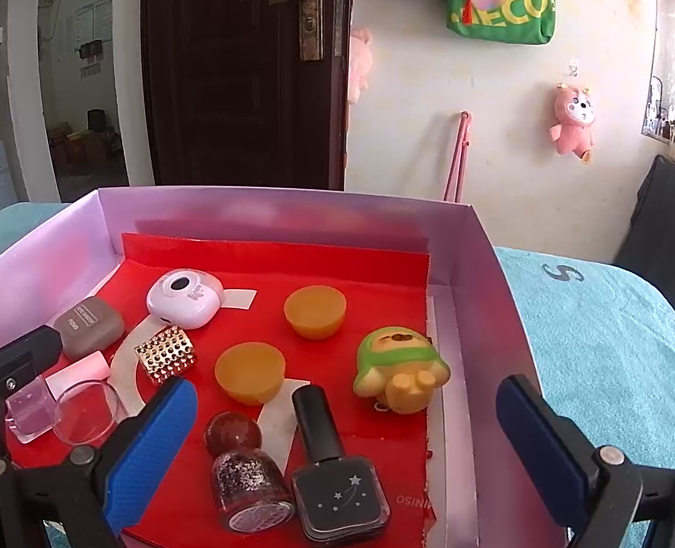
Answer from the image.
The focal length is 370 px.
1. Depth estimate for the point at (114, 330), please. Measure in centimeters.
20.2
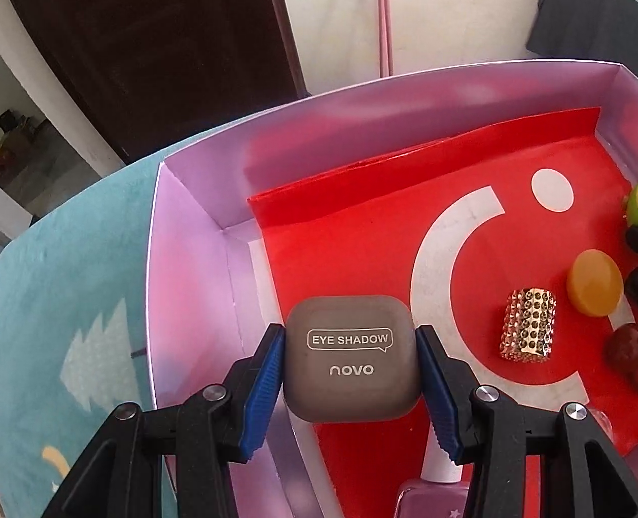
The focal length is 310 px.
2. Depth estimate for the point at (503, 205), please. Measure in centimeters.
15.6
